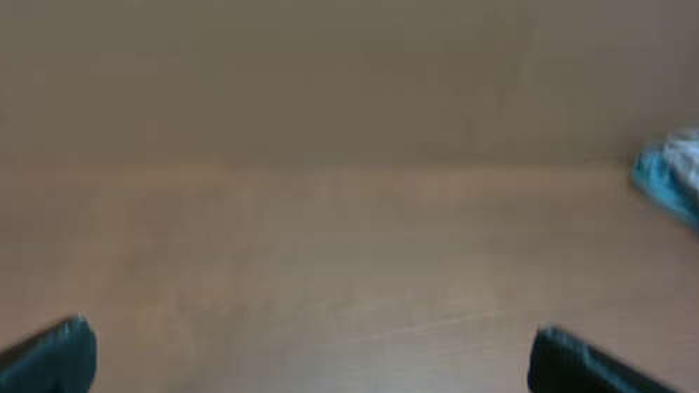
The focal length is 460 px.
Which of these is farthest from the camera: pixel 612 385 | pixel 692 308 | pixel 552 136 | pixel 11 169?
pixel 552 136

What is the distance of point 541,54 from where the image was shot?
628mm

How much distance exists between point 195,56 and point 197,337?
332mm

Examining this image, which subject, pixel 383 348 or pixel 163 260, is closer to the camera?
pixel 383 348

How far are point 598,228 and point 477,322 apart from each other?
0.261 m

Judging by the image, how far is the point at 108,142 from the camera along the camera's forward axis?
1.996ft

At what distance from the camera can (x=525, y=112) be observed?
693 millimetres

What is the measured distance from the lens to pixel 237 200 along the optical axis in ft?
1.966

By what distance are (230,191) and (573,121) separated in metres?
0.527

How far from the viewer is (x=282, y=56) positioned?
567 mm

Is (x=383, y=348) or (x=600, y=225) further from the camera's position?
(x=600, y=225)

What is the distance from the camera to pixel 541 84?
0.662 metres

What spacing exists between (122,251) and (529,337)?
0.453 meters

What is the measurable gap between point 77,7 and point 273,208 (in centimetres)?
32.8

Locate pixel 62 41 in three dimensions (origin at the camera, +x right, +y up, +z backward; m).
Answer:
(-0.340, 0.184, -0.508)

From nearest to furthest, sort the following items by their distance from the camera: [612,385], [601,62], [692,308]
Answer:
[612,385]
[692,308]
[601,62]

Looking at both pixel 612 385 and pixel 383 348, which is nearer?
pixel 612 385

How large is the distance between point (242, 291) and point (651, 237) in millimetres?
536

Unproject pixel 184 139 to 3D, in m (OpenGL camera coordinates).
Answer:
(-0.233, 0.080, -0.624)

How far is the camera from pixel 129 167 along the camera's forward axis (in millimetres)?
627

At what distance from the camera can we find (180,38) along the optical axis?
1.738 feet

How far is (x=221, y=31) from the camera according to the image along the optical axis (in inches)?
20.98

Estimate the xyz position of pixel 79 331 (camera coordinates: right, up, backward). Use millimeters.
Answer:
(-54, -27, -87)
